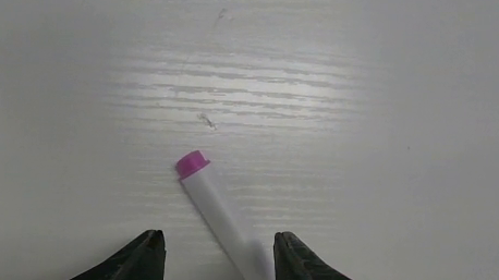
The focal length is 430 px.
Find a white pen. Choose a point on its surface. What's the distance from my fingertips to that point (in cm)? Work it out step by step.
Where the fingertips would meet: at (217, 238), depth ~ 14.9 cm
White pen: at (234, 232), depth ~ 16.4 cm
Forward = object depth - fingertip depth = 16.4 - 14.9 = 1.5 cm
Right of the fingertips ~ 0.6 cm
Down from the fingertips ~ -0.1 cm
Distance = sqrt(forward**2 + right**2 + down**2) = sqrt(1.5**2 + 0.6**2 + (-0.1)**2) = 1.6 cm
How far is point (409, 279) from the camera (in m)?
0.180
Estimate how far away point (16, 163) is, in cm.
14.8
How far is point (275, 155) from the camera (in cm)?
16.7
